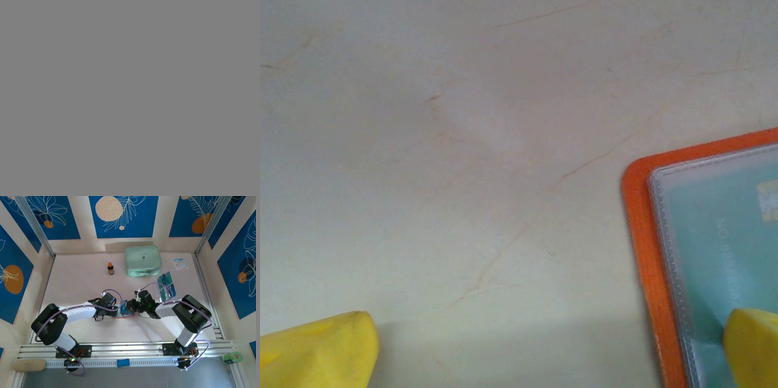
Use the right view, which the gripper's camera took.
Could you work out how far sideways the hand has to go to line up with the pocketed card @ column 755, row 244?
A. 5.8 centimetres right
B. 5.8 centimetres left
A

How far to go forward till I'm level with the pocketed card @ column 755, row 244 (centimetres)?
1.3 centimetres

